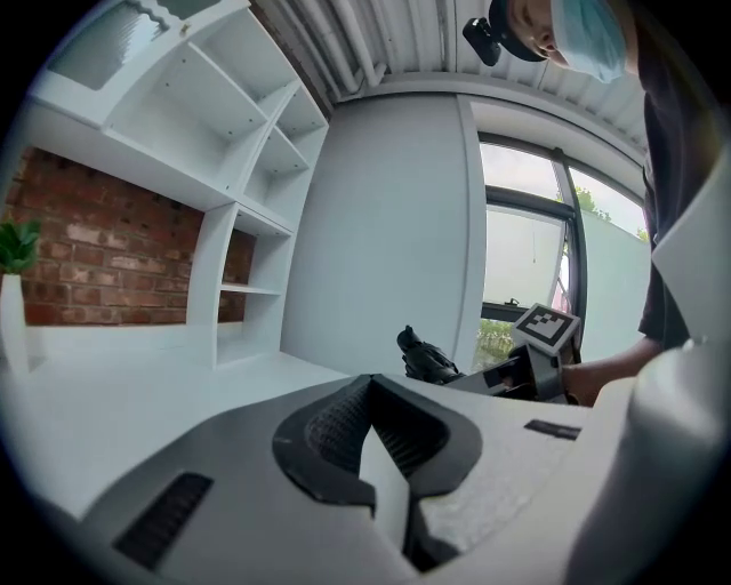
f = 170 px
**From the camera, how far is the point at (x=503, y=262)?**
About 41.7in.

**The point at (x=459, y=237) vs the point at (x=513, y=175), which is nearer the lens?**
The point at (x=459, y=237) is closest.

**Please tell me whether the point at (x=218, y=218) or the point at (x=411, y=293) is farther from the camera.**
The point at (x=411, y=293), it's more distant.

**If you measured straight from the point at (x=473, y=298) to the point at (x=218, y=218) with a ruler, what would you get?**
They're about 43.8in apart.

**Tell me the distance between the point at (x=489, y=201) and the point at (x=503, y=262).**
About 18.1in, straight-line.

